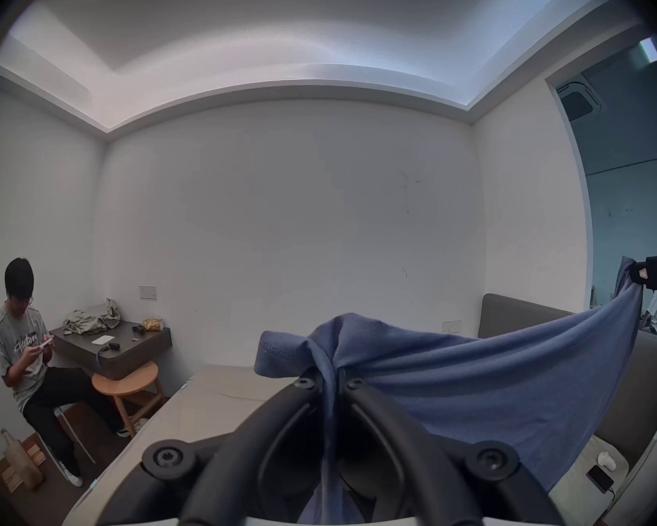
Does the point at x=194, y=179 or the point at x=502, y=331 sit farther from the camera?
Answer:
The point at x=194, y=179 is further.
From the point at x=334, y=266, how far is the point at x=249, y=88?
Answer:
About 1.32 meters, straight-line.
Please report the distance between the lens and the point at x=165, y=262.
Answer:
1.27 meters or so.
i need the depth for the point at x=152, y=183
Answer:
Roughly 1.25 meters.
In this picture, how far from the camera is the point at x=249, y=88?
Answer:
Close to 1.12 meters.
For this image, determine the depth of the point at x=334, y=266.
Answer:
It's 1.32 meters away.
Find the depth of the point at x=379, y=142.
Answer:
Looks like 1.31 meters.
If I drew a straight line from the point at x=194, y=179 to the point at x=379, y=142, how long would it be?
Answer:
Just about 1.26 meters.
